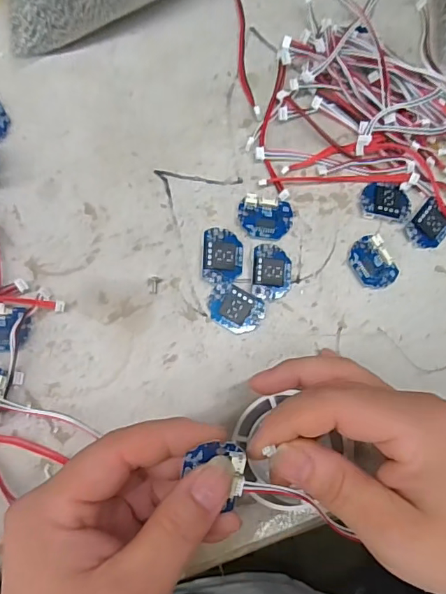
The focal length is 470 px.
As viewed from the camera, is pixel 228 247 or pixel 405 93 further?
pixel 405 93

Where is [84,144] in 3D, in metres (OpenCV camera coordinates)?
(-0.071, -0.077, 0.269)

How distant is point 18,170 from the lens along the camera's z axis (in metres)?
0.26

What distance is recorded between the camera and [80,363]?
0.780ft

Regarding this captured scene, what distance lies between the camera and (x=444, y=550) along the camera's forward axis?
14.3 centimetres

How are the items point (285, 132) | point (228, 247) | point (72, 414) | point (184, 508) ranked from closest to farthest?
point (184, 508) < point (72, 414) < point (228, 247) < point (285, 132)

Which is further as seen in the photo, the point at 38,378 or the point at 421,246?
the point at 421,246

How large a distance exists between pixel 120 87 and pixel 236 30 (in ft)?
0.24

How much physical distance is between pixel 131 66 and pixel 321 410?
21.9 cm

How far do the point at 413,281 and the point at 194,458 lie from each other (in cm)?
16.7

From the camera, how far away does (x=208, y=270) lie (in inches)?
9.91

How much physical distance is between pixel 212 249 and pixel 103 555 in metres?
0.16

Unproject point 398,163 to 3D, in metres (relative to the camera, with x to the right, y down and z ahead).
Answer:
(0.099, -0.072, 0.277)

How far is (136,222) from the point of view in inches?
10.22

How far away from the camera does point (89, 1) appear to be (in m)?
0.26

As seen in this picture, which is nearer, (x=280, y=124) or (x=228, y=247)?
(x=228, y=247)

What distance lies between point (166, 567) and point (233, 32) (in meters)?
0.28

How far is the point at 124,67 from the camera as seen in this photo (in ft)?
0.92

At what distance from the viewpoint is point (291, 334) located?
252 millimetres

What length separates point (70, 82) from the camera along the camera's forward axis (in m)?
0.28

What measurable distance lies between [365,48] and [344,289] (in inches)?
5.50

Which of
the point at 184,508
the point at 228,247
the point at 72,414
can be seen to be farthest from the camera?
the point at 228,247

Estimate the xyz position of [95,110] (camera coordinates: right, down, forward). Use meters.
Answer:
(-0.066, -0.095, 0.274)
